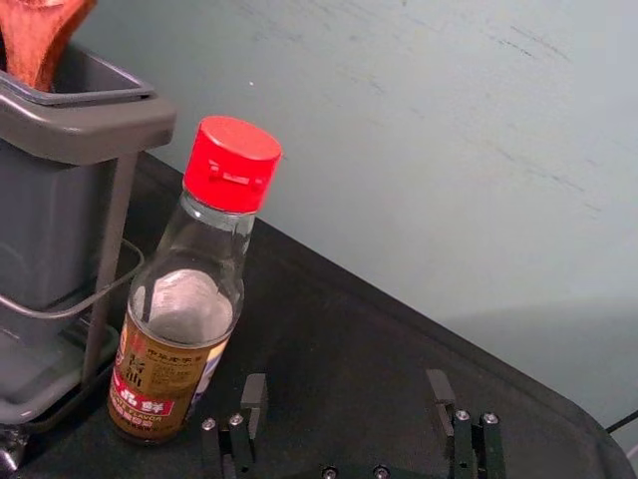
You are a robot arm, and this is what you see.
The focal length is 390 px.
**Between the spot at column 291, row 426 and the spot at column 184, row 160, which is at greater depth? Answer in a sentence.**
My answer is the spot at column 184, row 160.

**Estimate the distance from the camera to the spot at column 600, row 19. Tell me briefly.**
Depth: 19.5 in.

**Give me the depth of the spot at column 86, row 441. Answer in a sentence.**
I'd say 9.8 in.

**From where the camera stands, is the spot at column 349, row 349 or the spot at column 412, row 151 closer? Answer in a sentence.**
The spot at column 349, row 349 is in front.

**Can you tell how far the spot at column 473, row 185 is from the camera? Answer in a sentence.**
It's roughly 24.8 in from the lens.

